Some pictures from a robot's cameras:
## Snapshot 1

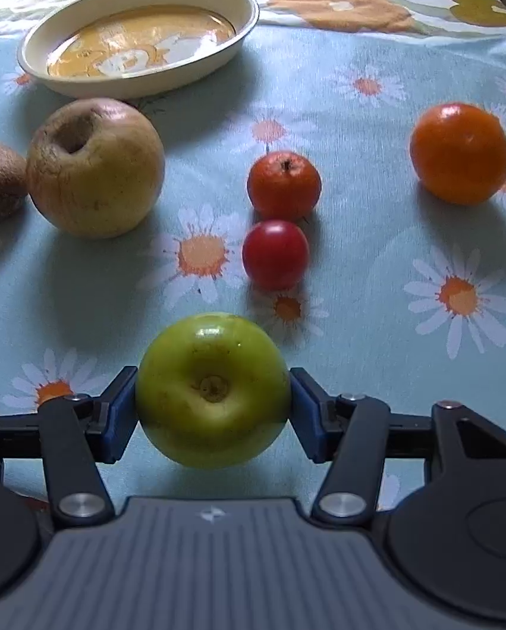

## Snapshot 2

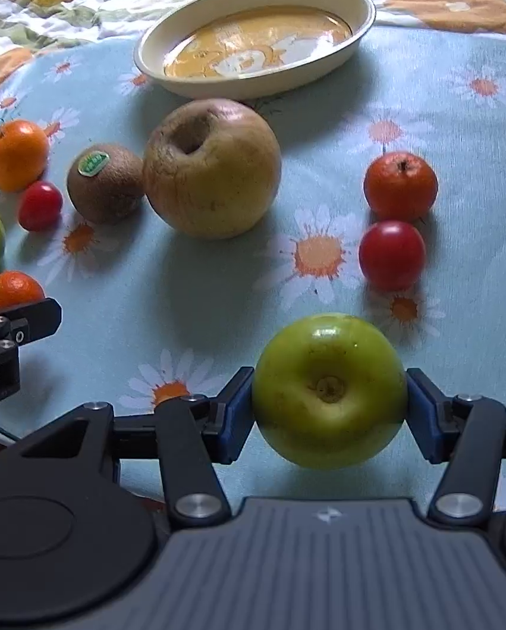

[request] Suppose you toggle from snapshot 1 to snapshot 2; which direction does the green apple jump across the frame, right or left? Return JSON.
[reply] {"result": "right"}
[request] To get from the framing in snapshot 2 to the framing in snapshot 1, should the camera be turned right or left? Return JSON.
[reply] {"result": "right"}
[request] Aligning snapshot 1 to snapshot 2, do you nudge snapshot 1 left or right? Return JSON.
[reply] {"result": "right"}
